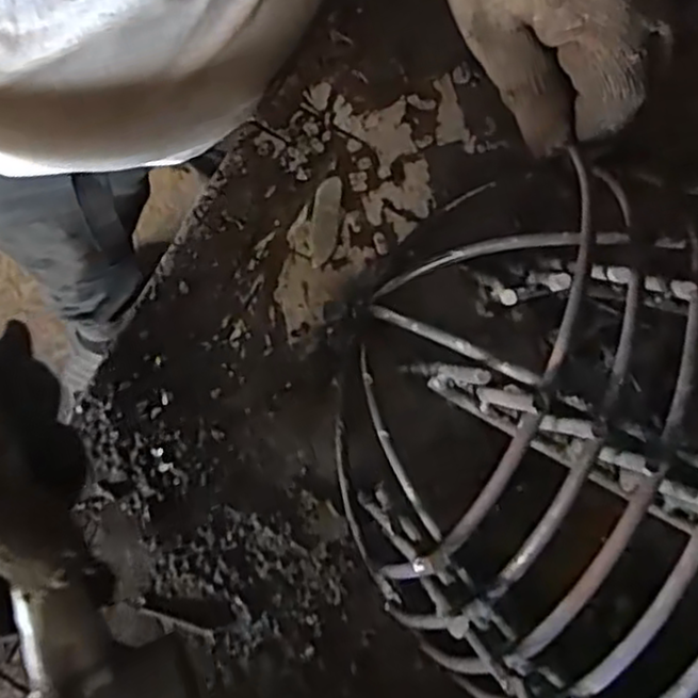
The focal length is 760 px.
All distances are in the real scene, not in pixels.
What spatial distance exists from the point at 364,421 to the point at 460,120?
5.58 inches

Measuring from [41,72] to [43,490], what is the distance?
145 mm

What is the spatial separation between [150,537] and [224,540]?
0.101 feet

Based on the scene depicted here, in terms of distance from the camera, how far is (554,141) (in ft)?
1.009

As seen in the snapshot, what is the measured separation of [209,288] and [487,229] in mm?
127

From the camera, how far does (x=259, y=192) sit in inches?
13.33

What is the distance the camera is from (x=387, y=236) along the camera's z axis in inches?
13.52

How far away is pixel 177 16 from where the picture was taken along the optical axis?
0.819 ft

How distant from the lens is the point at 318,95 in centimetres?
33.6

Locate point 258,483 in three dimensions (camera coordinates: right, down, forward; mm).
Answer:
(-39, 52, 350)

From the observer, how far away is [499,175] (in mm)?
339

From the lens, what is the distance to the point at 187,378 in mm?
341

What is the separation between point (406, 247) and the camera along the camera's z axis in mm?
343

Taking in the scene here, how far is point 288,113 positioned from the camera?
1.101 feet

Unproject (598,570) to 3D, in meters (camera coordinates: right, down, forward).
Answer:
(0.078, 0.064, 0.259)

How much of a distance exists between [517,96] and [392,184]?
0.225 ft

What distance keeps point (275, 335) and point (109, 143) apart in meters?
0.111

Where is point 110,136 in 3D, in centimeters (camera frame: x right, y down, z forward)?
(-10.2, -9.2, 31.4)
